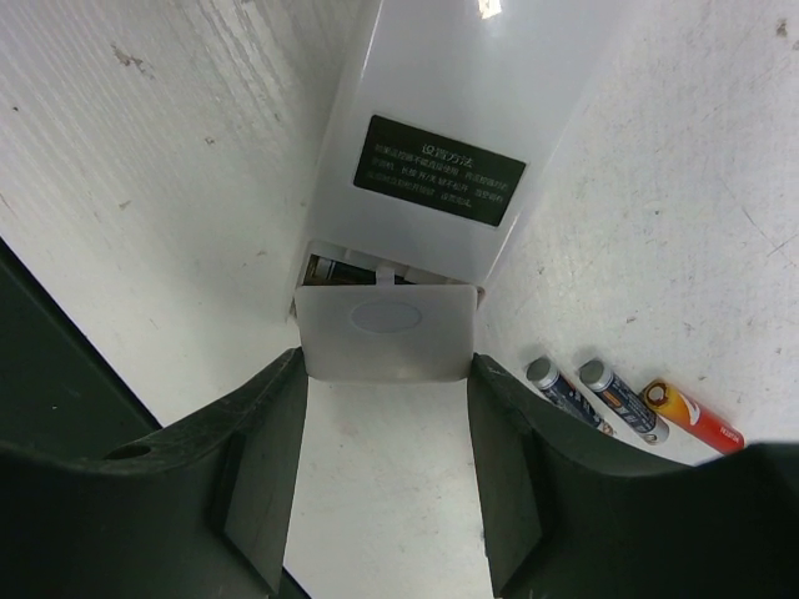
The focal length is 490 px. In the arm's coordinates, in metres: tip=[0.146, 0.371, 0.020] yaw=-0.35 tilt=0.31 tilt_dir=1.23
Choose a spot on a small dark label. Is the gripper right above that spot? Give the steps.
Small dark label: pixel (420, 167)
Going straight down, the gripper lands at: (387, 359)
Gap right in the image ≈ 0.007 m
Gap up in the image ≈ 0.061 m
Image right, in the arm's axes = (cos(yaw), sin(yaw)) = (cos(-0.35), sin(-0.35)) = (0.939, -0.343)
Image up, in the arm's axes = (-sin(yaw), cos(yaw)) = (0.343, 0.939)
Move = gap right · image right + gap up · image up = 0.007 · (0.939, -0.343) + 0.061 · (0.343, 0.939) = (0.027, 0.055) m
Goal = tip + move = (0.146, 0.371) + (0.027, 0.055) = (0.173, 0.426) m
Length of the move = √(0.027² + 0.055²) = 0.061 m
Lined up (within 0.02 m)? 0.061 ≥ 0.02, so no
